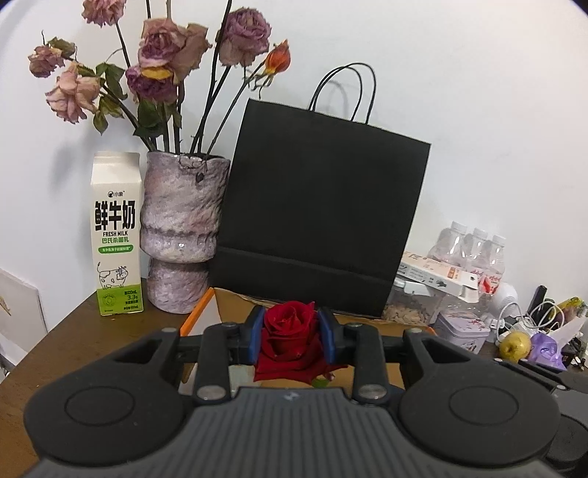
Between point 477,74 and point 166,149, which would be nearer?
point 166,149

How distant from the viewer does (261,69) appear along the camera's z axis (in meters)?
0.399

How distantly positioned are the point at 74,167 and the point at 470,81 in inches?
33.12

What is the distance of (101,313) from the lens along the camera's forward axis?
331mm

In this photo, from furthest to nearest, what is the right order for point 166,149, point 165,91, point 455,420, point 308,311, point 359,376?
point 166,149 → point 165,91 → point 308,311 → point 359,376 → point 455,420

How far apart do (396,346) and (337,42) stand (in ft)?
1.599

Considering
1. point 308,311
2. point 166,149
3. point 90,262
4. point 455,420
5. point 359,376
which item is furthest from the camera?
point 90,262

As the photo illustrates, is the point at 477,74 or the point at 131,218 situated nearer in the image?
the point at 131,218

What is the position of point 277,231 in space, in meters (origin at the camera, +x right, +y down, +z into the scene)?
(-0.020, -0.017, 0.363)

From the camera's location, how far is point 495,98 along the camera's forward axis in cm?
39.7

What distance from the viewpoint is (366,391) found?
0.197ft

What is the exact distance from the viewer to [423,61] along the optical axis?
0.386 metres

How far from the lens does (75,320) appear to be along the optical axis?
0.988 feet

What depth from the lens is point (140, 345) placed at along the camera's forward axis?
8.0 centimetres

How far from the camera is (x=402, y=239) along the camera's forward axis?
0.359 metres

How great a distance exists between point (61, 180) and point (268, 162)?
1.621 feet

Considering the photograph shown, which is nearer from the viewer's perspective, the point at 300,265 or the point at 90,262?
the point at 300,265

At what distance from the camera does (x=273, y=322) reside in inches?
5.42

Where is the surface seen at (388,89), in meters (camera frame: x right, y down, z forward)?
(0.169, -0.273, 0.407)

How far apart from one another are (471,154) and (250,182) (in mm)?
431

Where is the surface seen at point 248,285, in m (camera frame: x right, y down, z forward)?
(-0.062, 0.058, 0.381)

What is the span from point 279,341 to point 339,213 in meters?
0.249

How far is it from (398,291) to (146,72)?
446 mm
